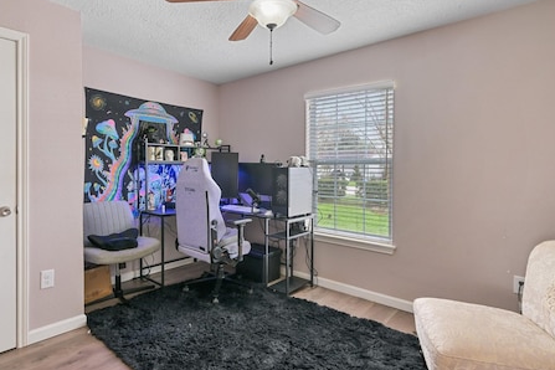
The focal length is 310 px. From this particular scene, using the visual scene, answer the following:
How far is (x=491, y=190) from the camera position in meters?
2.55

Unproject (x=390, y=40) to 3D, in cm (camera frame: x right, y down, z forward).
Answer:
(99, -131, 288)

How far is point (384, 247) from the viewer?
3.02 m

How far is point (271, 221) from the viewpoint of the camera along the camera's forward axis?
11.9ft

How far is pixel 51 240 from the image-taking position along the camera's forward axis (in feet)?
6.86

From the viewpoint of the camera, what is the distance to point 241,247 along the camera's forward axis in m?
2.89

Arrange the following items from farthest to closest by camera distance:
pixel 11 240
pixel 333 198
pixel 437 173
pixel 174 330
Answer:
pixel 333 198
pixel 437 173
pixel 174 330
pixel 11 240

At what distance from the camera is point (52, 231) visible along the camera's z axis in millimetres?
2094

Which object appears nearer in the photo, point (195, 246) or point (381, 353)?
point (381, 353)

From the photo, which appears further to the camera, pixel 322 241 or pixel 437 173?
pixel 322 241

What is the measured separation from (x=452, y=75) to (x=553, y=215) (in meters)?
1.19

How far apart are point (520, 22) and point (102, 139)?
11.9ft

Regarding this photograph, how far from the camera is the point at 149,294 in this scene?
9.51ft

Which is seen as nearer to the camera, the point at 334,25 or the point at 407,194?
the point at 334,25

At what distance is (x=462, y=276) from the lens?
8.80 ft

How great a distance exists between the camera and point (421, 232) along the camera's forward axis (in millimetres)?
2853

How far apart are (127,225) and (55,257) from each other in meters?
1.01

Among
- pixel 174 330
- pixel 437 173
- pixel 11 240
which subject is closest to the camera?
pixel 11 240

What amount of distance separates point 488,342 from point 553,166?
1423 millimetres

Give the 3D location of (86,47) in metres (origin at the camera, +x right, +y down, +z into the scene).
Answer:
(-1.88, -1.35, 2.76)

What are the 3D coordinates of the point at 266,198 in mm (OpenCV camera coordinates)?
(-149, 129, 3442)

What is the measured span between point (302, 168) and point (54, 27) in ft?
7.81

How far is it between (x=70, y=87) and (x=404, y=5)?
250 centimetres
